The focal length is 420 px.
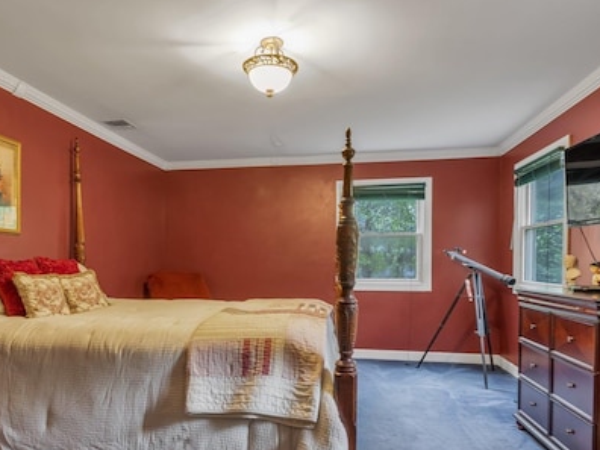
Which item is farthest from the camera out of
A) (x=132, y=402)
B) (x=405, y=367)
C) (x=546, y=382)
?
(x=405, y=367)

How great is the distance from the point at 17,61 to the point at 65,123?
2.79ft

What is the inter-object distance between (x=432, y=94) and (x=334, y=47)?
1.09m

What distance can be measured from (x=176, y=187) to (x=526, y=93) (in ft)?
12.4

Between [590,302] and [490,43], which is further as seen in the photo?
[490,43]

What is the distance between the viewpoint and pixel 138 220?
454 centimetres

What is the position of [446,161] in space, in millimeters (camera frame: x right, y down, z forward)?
(1596, -676, 4875)

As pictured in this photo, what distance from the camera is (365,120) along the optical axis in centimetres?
384

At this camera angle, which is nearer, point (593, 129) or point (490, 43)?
point (490, 43)

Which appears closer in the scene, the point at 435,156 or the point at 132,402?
the point at 132,402

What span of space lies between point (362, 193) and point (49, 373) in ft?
12.8

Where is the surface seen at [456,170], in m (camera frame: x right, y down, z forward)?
(1.71, -0.57, 4.85)

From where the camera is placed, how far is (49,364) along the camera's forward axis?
1.73 metres

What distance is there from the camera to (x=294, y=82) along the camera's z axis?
9.93ft

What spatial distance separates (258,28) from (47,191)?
2.08 meters

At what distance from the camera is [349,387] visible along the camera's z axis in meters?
1.60

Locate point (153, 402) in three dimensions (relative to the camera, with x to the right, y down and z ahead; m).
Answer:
(-0.61, 0.74, 1.65)

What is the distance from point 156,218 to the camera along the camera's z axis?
498 centimetres

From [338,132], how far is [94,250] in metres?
2.55

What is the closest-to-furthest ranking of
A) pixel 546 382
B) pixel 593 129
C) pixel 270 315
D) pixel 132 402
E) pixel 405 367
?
pixel 132 402 < pixel 270 315 < pixel 546 382 < pixel 593 129 < pixel 405 367

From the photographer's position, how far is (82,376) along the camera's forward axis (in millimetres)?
1707

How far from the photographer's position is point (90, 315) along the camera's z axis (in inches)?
86.8

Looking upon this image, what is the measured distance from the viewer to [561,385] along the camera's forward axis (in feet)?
7.84
